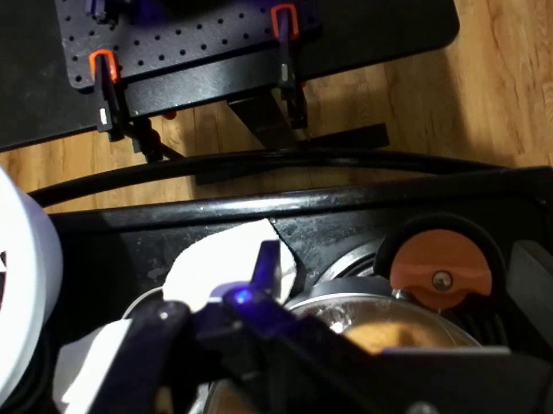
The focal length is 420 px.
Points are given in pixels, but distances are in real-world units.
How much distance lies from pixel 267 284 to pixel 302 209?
316 millimetres

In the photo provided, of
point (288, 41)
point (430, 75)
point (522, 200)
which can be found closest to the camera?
point (522, 200)

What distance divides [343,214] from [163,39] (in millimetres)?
286

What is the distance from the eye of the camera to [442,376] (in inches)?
3.37

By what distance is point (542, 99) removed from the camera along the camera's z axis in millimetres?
1300

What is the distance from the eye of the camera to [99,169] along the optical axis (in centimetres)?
142.6

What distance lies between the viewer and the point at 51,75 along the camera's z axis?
529 mm

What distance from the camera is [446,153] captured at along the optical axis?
1.339m

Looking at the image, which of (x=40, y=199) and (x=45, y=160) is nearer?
(x=40, y=199)

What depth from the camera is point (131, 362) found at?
0.093 meters

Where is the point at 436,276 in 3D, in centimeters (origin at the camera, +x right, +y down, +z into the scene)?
(10.0, 4.4, 25.5)

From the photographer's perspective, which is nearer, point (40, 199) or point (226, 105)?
point (40, 199)

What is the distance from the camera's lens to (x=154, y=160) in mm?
576

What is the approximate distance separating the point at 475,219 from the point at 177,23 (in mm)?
394

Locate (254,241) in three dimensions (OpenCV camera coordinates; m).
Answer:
(-0.021, 0.035, 0.427)

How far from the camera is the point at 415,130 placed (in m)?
1.351

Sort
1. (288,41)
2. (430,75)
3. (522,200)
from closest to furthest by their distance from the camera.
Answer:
(522,200) → (288,41) → (430,75)

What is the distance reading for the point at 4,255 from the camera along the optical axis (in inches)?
18.25

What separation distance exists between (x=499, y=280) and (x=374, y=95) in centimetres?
120.1

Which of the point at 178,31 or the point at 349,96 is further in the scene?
the point at 349,96

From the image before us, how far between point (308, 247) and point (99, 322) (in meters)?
0.233

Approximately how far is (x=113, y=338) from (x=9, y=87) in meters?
0.342

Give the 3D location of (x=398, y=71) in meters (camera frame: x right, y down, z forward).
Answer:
(0.403, -0.447, 1.361)
